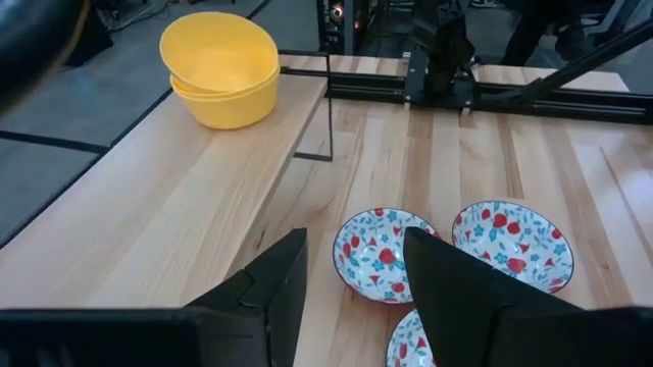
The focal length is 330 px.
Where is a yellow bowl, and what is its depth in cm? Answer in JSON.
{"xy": [218, 50], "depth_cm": 38.3}
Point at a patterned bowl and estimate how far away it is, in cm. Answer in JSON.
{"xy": [504, 233], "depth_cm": 40.0}
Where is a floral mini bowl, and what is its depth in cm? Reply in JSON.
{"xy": [409, 327], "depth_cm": 30.9}
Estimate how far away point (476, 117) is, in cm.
60.2
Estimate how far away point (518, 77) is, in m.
0.686
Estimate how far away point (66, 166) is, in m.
1.881
